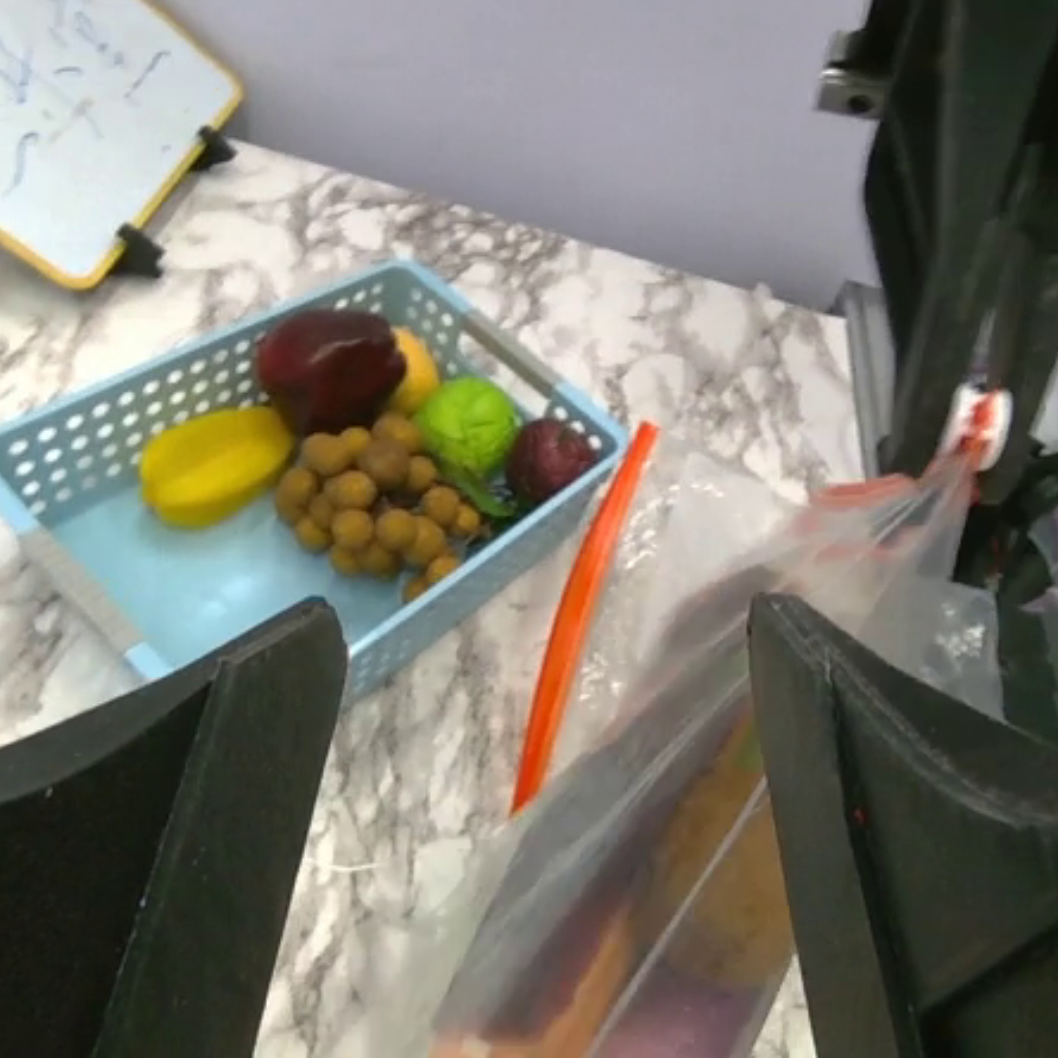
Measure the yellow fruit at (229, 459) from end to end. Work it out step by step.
Physical span ≈ 8.8 cm
Endpoints: (144, 495), (289, 435)
Span in the image = √((289 - 144)² + (495 - 435)²) = 157 px
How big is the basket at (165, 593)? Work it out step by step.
Physical span ≈ 30.0 cm
Endpoints: (74, 603), (578, 391)
Span in the image = √((578 - 74)² + (603 - 391)²) = 547 px
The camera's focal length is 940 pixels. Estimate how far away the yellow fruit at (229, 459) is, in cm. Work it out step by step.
Distance = focal length · physical span / span in the image = 940 · 8.8 / 157 = 52.7 cm
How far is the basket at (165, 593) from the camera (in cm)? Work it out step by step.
Distance = focal length · physical span / span in the image = 940 · 30.0 / 547 = 51.6 cm
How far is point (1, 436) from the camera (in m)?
0.453
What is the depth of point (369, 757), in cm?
48.6
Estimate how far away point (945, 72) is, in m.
0.158
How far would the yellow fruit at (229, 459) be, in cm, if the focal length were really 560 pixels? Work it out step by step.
Distance = focal length · physical span / span in the image = 560 · 8.8 / 157 = 31.4 cm
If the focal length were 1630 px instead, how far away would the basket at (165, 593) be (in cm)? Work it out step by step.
Distance = focal length · physical span / span in the image = 1630 · 30.0 / 547 = 89.4 cm
